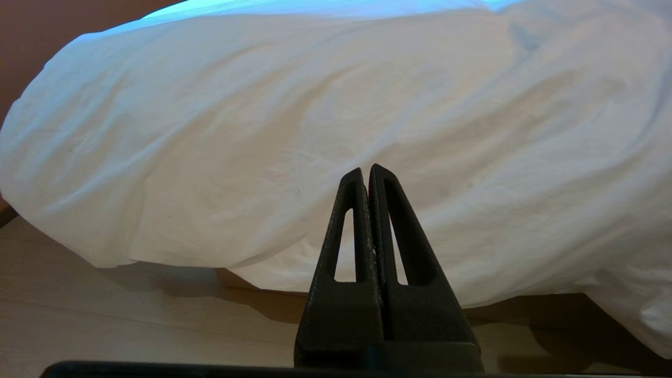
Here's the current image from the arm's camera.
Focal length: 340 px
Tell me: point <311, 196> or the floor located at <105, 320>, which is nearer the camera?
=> Point <311, 196>
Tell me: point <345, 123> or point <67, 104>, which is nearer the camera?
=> Point <345, 123>
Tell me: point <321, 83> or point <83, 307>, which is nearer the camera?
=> Point <321, 83>
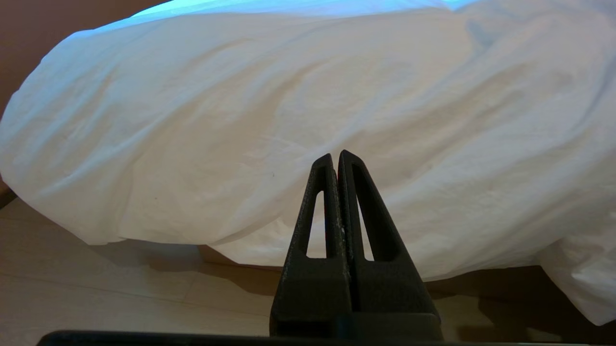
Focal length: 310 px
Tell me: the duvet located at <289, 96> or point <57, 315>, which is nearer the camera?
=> The duvet located at <289, 96>
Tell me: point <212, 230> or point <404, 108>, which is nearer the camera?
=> Point <404, 108>
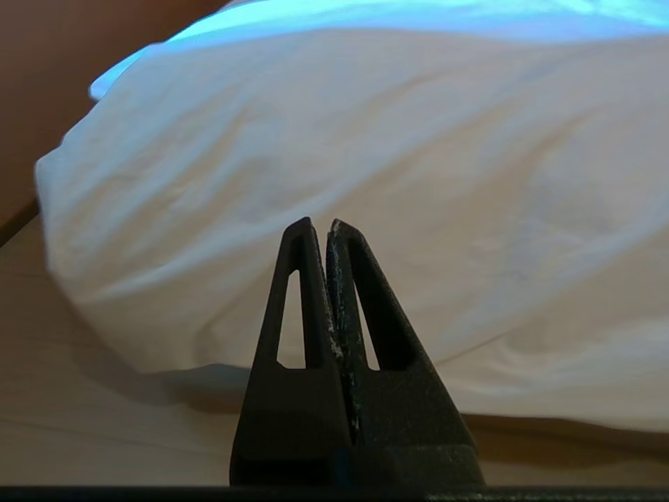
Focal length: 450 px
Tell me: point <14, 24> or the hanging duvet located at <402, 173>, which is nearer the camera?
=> The hanging duvet located at <402, 173>
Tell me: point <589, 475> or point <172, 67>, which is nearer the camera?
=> Point <172, 67>
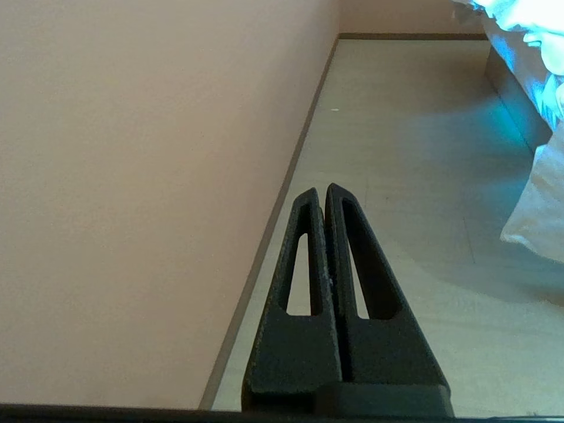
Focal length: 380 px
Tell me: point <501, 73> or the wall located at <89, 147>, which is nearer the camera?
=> The wall located at <89, 147>
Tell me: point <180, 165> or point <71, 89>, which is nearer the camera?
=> Point <71, 89>
